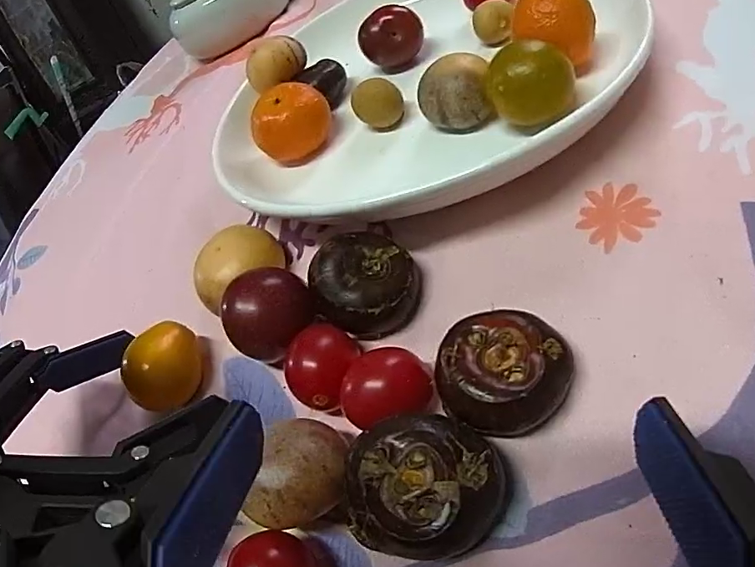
**Question:** Suppose a straight sweep across the picture passes the red cherry tomato at x=386, y=383 and then the yellow-orange tomato at x=164, y=360. Does it end on the right or left side?
**Answer:** Left

**Question:** To close the gap between the yellow-orange tomato at x=164, y=360 and the dark brown fruit at x=502, y=364 by moving only the yellow-orange tomato at x=164, y=360, which way should the arm slide it in the image, right or left?
**Answer:** Right

**Question:** In a left-right flipped copy of this picture, which side would the red cherry tomato at x=386, y=383 be on relative to the dark brown fruit at x=502, y=364, left or right?
**Answer:** Right

